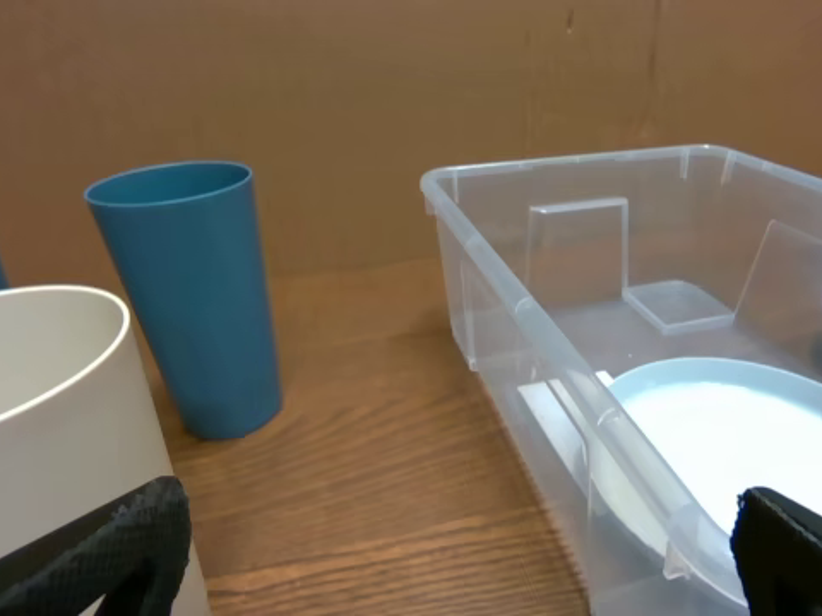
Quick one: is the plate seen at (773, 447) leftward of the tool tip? Nope.
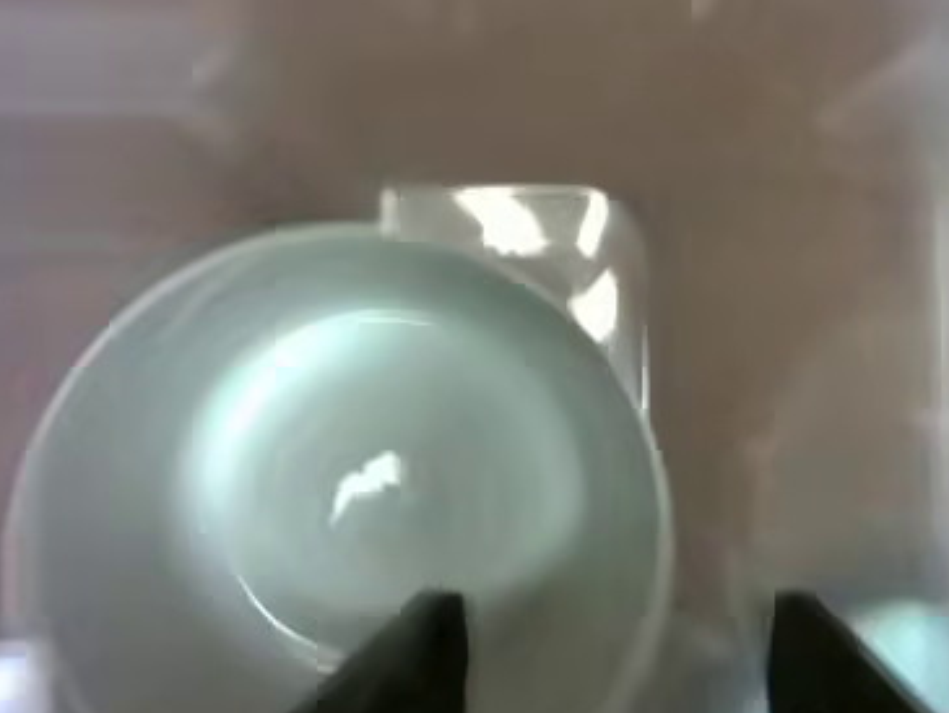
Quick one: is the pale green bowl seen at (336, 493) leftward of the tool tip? Yep.
